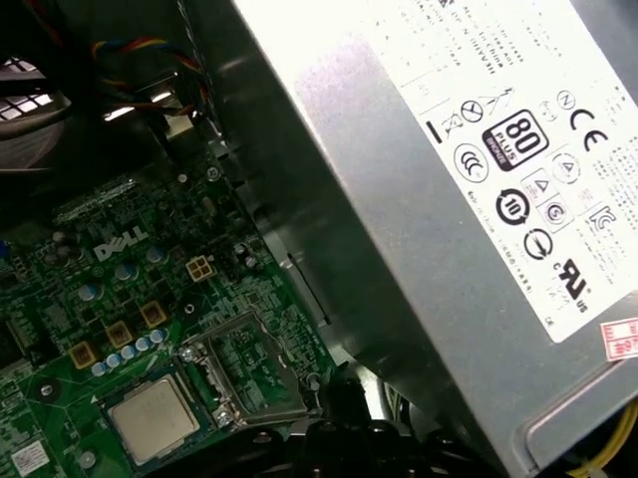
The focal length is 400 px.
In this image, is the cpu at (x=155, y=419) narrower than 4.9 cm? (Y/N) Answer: Y
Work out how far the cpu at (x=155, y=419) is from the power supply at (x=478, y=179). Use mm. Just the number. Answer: 182
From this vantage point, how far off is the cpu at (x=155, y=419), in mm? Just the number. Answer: 185
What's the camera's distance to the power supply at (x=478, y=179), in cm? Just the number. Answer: 7
